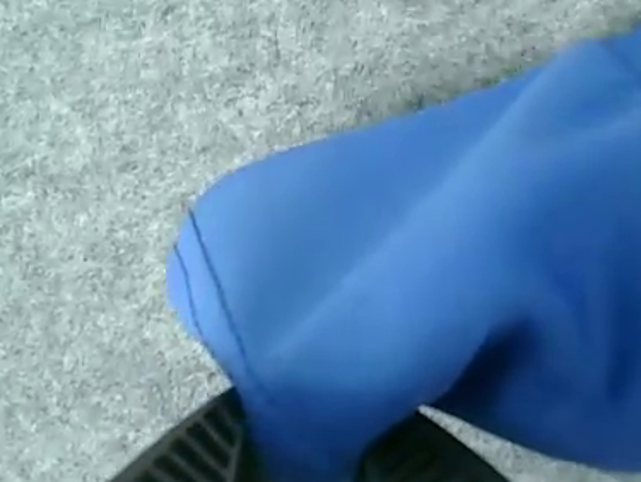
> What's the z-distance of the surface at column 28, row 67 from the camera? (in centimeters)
about 23.7 centimeters
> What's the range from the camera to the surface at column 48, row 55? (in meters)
about 0.235 meters
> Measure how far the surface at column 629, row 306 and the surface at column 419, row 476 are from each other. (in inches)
about 2.0 inches
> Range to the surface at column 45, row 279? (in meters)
about 0.228 meters
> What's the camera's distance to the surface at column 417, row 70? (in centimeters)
about 19.8 centimeters
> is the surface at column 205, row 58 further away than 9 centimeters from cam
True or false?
true
